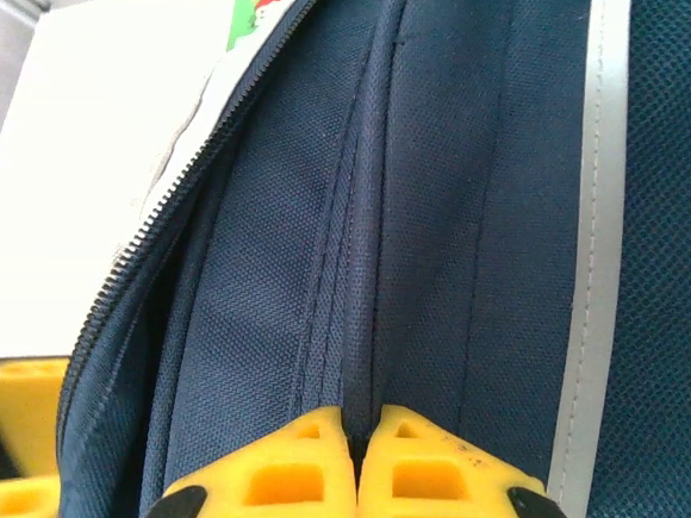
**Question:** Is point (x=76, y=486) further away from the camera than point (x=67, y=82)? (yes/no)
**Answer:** no

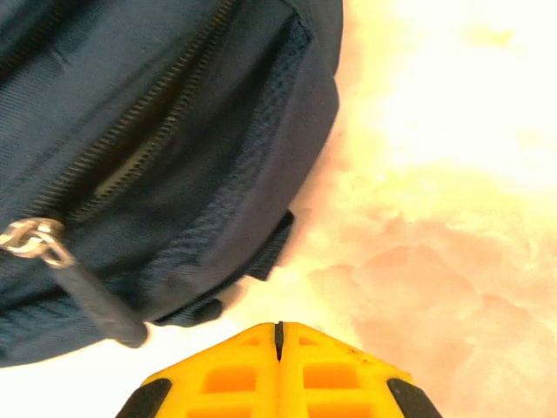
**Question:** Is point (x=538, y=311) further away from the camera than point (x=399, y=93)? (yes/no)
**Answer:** no

